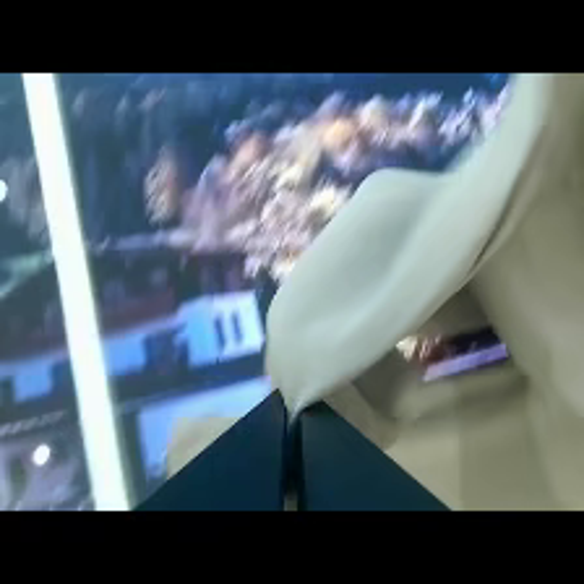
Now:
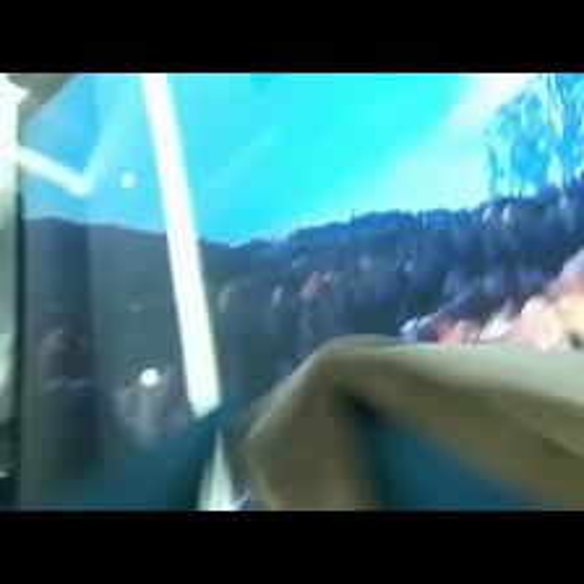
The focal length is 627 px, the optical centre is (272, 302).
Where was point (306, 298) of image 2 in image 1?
[150, 103]
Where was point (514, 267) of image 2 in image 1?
[287, 92]
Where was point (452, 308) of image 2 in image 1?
[246, 117]
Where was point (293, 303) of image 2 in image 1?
[140, 107]
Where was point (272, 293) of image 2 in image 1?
[125, 97]
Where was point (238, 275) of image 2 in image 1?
[98, 80]
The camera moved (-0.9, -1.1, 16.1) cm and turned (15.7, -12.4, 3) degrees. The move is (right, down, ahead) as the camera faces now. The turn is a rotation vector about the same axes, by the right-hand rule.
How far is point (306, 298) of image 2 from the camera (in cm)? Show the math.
Match in image 1: (150, 103)
Lens distortion: small
Without the rotation = (150, 103) rotated by (-15.7, 12.4, -3) degrees = (285, 286)
Parallax in x = 285 - 306 = -21 px
Pixels from centre = 285 - 272 = 13 px
Depth = (focal length * move right - pixels from centre * move ahead) / parallax = (627 * (-0.9) - 13 * 16.1) / (-21) = (-564.3 - 209.3) / (-21) = -773.6 / (-21) = 36.8 cm
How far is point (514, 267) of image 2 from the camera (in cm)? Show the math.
Match in image 1: (287, 92)
Lens distortion: small
Without the rotation = (287, 92) rotated by (-15.7, 12.4, -3) degrees = (416, 265)
Parallax in x = 416 - 514 = -98 px
Pixels from centre = 416 - 272 = 144 px
Depth = (focal length * move right - pixels from centre * move ahead) / parallax = (627 * (-0.9) - 144 * 16.1) / (-98) = (-564.3 - 2318.4) / (-98) = -2882.7 / (-98) = 29.4 cm
